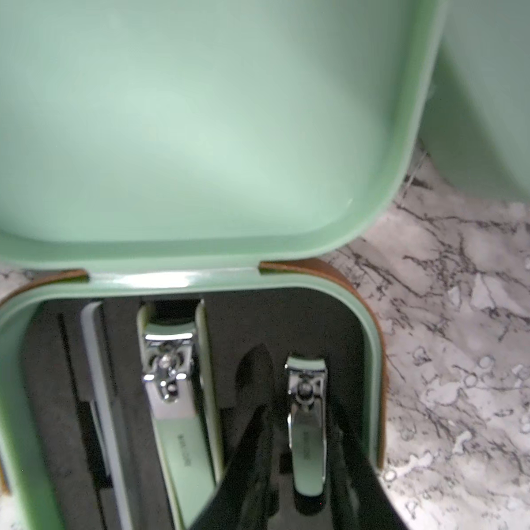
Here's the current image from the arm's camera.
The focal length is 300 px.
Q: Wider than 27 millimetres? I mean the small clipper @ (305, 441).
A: no
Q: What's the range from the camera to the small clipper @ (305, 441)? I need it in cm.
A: 9.7 centimetres
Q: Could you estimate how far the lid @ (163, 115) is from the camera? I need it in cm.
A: 5.3 centimetres
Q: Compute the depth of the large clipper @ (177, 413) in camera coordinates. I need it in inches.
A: 3.5 inches
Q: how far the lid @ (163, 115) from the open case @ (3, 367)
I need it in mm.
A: 80 millimetres
